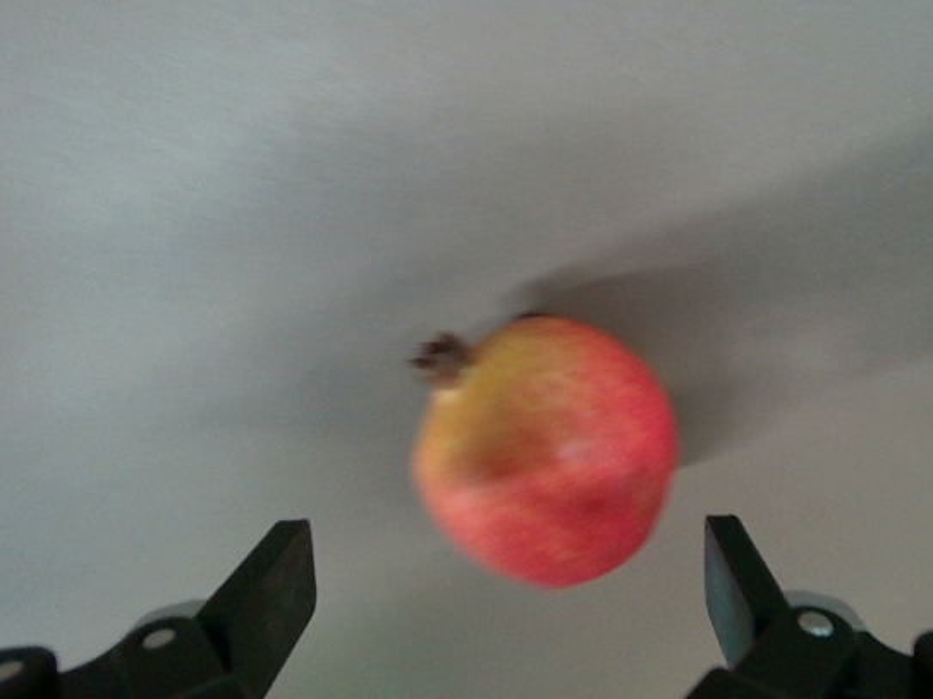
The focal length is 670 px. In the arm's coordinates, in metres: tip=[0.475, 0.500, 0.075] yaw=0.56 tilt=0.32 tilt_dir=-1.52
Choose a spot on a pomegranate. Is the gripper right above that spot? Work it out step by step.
Pomegranate: at (547, 450)
Spot straight below the gripper: (511, 525)
Error right in the image: about 0.008 m
Error up in the image: about 0.017 m
Image right, in the arm's axes = (cos(yaw), sin(yaw)) = (cos(0.56), sin(0.56)) = (0.847, 0.531)
Image up, in the arm's axes = (-sin(yaw), cos(yaw)) = (-0.531, 0.847)
Move = error right * image right + error up * image up = 0.008 * (0.847, 0.531) + 0.017 * (-0.531, 0.847) = (-0.002, 0.019) m
Target = tip + move = (0.475, 0.500) + (-0.002, 0.019) = (0.473, 0.519) m
Length of the move = sqrt((-0.002)^2 + 0.019^2) = 0.019 m
Lined up (within 0.02 m)? 0.019 < 0.02, so yes
